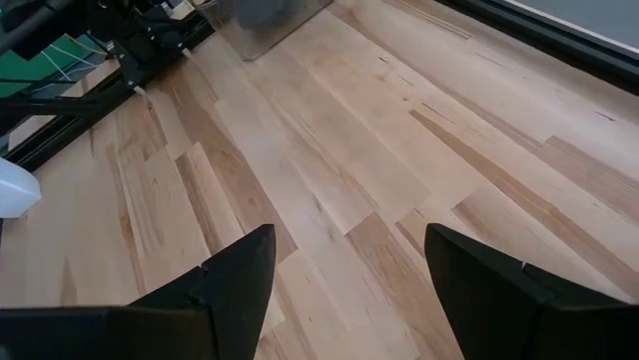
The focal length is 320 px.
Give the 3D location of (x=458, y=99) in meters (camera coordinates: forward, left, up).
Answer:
(0.340, -0.139, 0.087)

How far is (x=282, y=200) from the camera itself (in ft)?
1.182

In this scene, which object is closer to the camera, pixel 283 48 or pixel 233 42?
pixel 283 48

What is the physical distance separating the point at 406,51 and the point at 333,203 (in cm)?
21.3

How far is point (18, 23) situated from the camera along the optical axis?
792 mm

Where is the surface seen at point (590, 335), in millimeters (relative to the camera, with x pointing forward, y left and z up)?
(49, -40, -23)

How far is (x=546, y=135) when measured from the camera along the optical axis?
29.0 centimetres

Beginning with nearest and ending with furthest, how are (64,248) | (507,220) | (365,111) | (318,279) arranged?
(507,220) → (318,279) → (365,111) → (64,248)

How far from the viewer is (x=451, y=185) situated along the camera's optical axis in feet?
0.985

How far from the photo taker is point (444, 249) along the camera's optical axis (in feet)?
0.302

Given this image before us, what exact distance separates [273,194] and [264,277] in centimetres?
28.3

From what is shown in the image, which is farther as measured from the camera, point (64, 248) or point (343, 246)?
point (64, 248)

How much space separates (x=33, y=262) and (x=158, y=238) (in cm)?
22.9

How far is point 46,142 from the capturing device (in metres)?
0.582

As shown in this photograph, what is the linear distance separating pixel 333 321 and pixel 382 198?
122 millimetres

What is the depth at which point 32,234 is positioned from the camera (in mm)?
495

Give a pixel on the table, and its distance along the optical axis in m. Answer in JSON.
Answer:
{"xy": [339, 180], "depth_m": 0.346}

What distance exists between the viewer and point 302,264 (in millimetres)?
317
